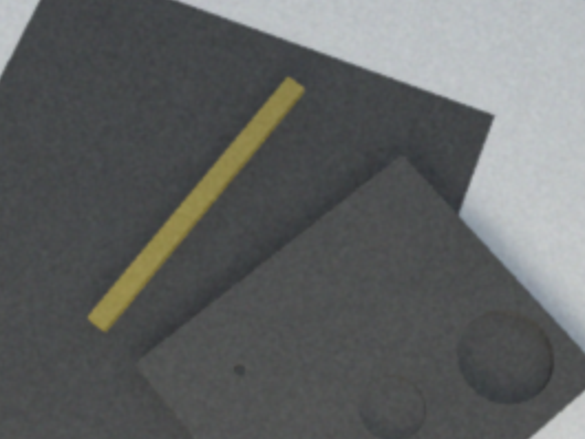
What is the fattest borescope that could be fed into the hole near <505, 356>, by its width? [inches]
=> 2.1in.
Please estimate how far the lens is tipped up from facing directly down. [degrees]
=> 20 degrees.
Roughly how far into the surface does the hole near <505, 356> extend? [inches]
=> 0.3in.
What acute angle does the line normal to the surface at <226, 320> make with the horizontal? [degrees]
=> 90 degrees.
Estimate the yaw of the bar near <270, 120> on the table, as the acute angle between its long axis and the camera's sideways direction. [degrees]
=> 53 degrees.
